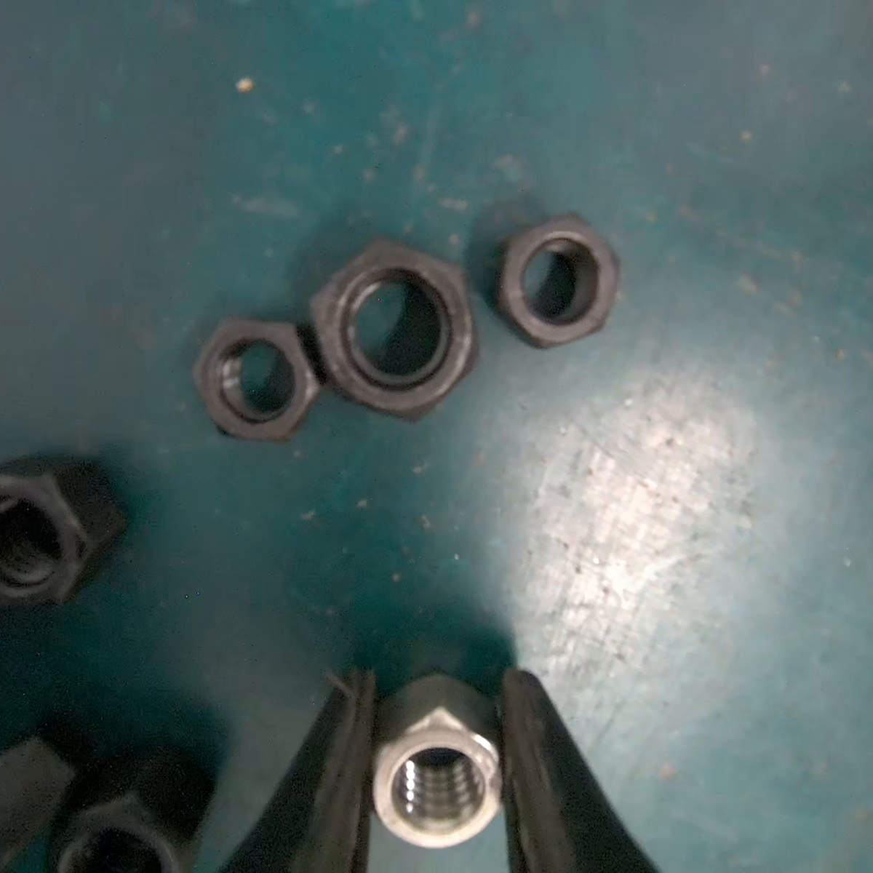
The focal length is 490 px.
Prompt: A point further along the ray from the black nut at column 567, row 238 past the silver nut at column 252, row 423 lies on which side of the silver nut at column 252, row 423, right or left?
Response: left

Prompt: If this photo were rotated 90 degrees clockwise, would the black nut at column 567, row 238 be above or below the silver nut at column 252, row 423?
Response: below

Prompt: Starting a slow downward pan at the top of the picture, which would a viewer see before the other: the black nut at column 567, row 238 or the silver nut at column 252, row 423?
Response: the black nut

